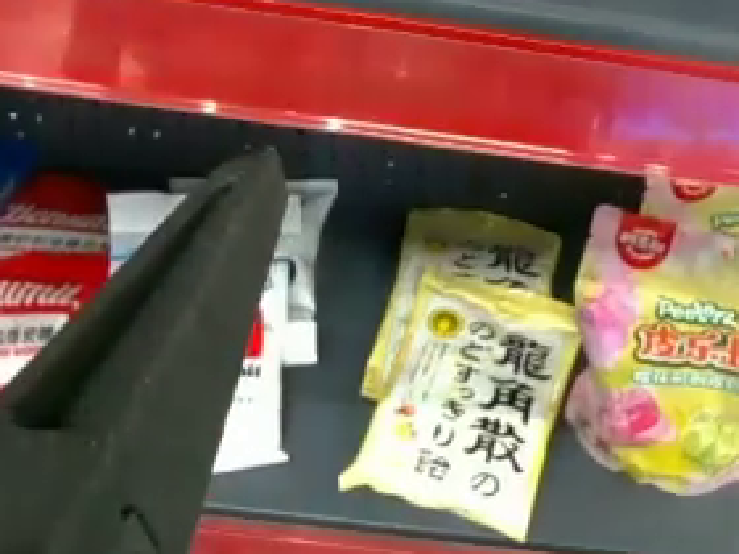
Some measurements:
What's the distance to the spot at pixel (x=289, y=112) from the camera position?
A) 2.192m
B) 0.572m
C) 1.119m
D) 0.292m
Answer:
D
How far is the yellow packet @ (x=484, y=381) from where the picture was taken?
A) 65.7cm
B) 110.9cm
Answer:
A
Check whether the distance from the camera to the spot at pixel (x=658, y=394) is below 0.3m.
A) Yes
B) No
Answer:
B
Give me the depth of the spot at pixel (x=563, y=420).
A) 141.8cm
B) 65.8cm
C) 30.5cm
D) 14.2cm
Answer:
B
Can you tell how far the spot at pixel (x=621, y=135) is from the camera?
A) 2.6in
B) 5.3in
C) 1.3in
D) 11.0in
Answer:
D
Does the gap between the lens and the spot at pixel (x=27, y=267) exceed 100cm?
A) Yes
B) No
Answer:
B
